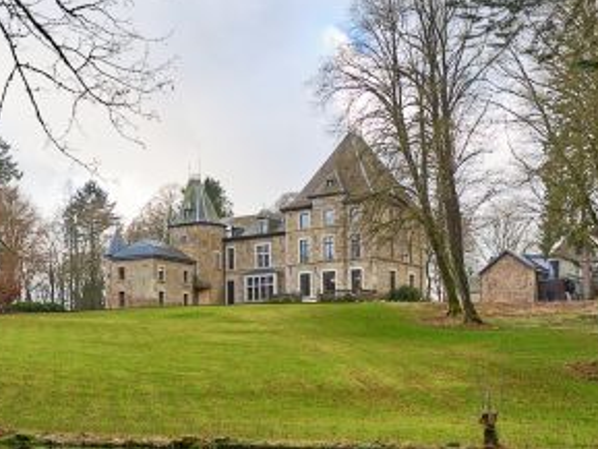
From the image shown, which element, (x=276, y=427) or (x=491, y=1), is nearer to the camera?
(x=491, y=1)

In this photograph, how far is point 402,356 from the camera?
84.1 ft

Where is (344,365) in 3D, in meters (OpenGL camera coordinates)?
(1.21, -3.81, -24.12)

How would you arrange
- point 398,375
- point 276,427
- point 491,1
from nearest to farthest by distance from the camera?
point 491,1, point 276,427, point 398,375

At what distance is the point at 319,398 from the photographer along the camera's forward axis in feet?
65.0

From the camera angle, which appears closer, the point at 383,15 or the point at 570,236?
the point at 570,236

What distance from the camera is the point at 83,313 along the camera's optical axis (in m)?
46.1

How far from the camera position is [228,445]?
13475 mm

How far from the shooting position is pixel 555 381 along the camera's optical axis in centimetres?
2121

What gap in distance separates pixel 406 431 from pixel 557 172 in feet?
38.0

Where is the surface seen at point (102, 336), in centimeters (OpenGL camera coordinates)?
(-698, -397, -3117)

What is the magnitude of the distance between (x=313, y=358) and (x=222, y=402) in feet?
21.3

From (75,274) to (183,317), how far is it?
2438cm

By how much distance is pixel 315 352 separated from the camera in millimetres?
26590

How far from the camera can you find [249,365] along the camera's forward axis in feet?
78.5

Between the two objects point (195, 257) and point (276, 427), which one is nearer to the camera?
point (276, 427)

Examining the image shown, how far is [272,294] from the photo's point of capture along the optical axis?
61.4m

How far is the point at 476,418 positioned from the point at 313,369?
6.95 metres

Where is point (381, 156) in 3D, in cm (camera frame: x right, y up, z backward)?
(280, 232, -3092)

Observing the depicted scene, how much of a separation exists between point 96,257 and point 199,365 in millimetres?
41466

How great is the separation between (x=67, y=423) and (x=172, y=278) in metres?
45.2

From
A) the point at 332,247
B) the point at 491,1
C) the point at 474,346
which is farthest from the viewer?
the point at 332,247

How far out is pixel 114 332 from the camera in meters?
32.7
